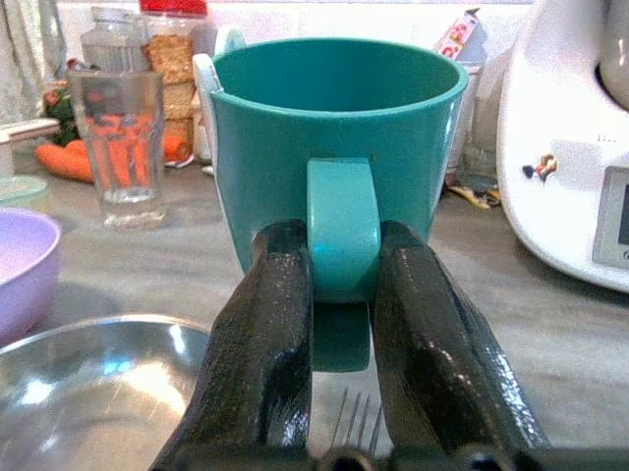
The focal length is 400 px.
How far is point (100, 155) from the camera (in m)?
0.377
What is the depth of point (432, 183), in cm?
11.6
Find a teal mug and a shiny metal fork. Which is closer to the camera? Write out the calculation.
Teal mug: pixel (330, 137), depth ≈ 9.1 cm
Shiny metal fork: pixel (348, 436), depth ≈ 18.4 cm
Comparison: 9.1 < 18.4
Answer: teal mug
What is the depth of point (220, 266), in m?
0.346
